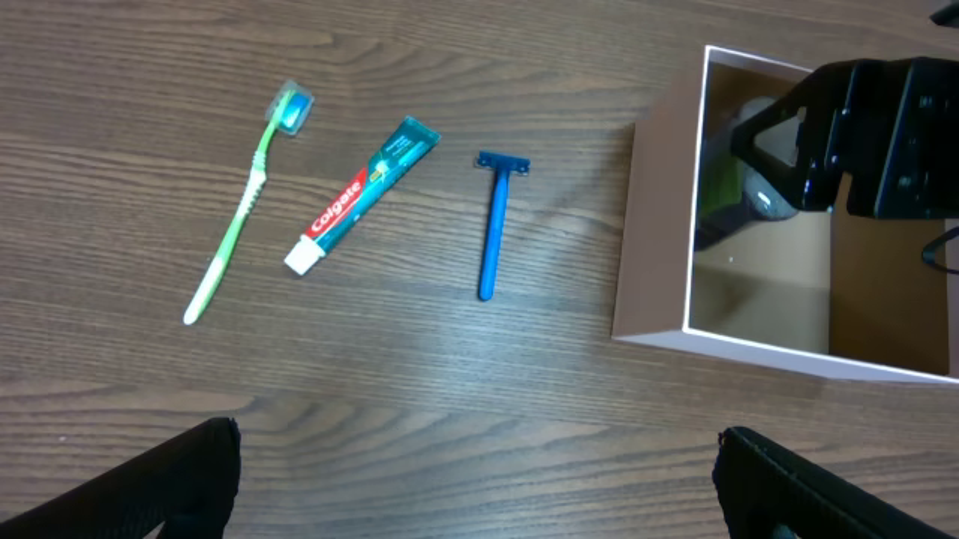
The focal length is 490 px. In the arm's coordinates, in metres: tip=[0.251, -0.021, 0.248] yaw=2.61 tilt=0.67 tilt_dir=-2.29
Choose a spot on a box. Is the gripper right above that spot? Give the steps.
Box: pixel (811, 297)
Where the gripper would land: (426, 388)
Error right in the image ≈ 0.312 m
Error up in the image ≈ 0.072 m
Image right, in the arm's axes = (cos(yaw), sin(yaw)) = (cos(2.61), sin(2.61)) = (-0.862, 0.507)
Image up, in the arm's axes = (-sin(yaw), cos(yaw)) = (-0.507, -0.862)
Move = error right * image right + error up * image up = 0.312 * (-0.862, 0.507) + 0.072 * (-0.507, -0.862) = (-0.305, 0.096) m
Target = tip + move = (0.251, -0.021) + (-0.305, 0.096) = (-0.054, 0.075) m
Distance to move = sqrt((-0.305)^2 + 0.096^2) = 0.320 m
Lined up (within 0.02 m)? 0.320 >= 0.02, so no
